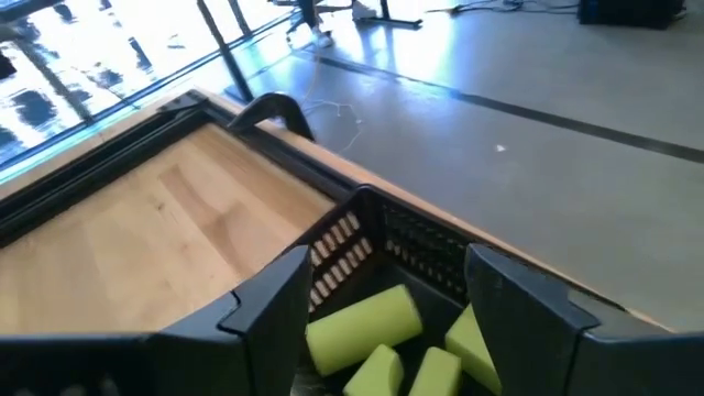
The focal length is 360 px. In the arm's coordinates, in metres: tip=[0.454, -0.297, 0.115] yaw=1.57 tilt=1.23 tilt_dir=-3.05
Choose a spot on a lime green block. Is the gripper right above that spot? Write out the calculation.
Lime green block: at (438, 377)
Going straight down, the gripper lands at: (430, 375)
Offset right in the image ~ 0.004 m
Offset up in the image ~ -0.001 m
Image right, in the arm's axes = (cos(yaw), sin(yaw)) = (cos(1.57), sin(1.57)) = (0.001, 1.000)
Image up, in the arm's axes = (-sin(yaw), cos(yaw)) = (-1.000, 0.001)
Move = offset right * image right + offset up * image up = 0.004 * (0.001, 1.000) + (-0.001) * (-1.000, 0.001) = (0.001, 0.004) m
Goal = tip + move = (0.454, -0.297) + (0.001, 0.004) = (0.455, -0.293) m
Length of the move = sqrt(0.001**2 + 0.004**2) = 0.004 m
Lined up (within 0.02 m)? 0.004 < 0.02, so yes
